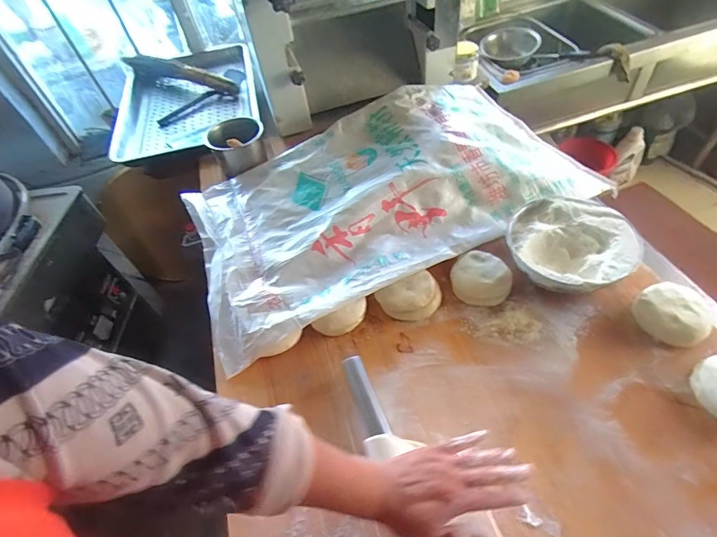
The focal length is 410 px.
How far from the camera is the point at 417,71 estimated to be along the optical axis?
1218 millimetres

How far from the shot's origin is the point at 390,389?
0.619 metres

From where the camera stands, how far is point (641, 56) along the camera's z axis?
1.353 m

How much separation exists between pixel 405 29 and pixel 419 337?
842 mm

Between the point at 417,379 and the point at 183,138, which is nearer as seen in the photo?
the point at 417,379

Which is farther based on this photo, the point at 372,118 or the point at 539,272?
the point at 372,118

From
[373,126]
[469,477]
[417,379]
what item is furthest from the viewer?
[373,126]

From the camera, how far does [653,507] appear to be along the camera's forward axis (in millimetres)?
489

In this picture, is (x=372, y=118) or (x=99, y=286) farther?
(x=99, y=286)

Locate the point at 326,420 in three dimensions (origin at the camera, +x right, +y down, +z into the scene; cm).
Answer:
(-4.6, 22.0, 59.4)

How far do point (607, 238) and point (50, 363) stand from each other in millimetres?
752

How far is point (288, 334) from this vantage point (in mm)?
662

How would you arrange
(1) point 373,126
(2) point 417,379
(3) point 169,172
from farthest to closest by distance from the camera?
1. (3) point 169,172
2. (1) point 373,126
3. (2) point 417,379

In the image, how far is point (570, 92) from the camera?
1.372 m

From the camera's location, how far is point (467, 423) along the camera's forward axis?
1.881 ft

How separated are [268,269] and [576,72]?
3.913ft

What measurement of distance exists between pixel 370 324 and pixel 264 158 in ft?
1.737

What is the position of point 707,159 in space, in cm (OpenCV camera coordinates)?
(170.1, -53.1, 200.5)

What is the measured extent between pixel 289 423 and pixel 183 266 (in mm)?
1621

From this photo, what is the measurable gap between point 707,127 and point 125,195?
263.2 centimetres

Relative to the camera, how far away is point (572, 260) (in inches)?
27.80

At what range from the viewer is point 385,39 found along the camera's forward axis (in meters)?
1.082

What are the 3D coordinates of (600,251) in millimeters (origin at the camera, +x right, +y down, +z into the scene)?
(401, -29, 681)
